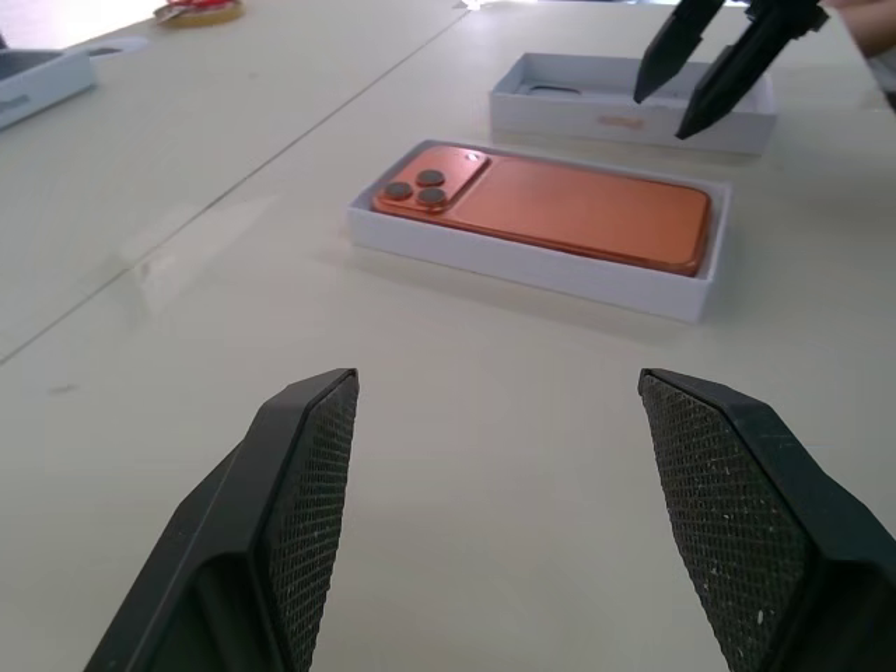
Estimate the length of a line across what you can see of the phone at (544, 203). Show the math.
Actual span ≈ 16.1 cm
Edges: (393, 175), (707, 235)
Apparent span = √((707 − 393)² + (235 − 175)²) = 320 px
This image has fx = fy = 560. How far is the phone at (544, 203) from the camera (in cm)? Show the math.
Depth = focal length × actual span ÷ apparent span = 560 × 16.1 ÷ 320 = 28.2 cm
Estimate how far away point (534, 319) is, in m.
0.250
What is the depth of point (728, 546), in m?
0.072
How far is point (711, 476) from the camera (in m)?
0.077
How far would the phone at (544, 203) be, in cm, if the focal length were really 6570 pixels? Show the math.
Depth = focal length × actual span ÷ apparent span = 6570 × 16.1 ÷ 320 = 330.6 cm
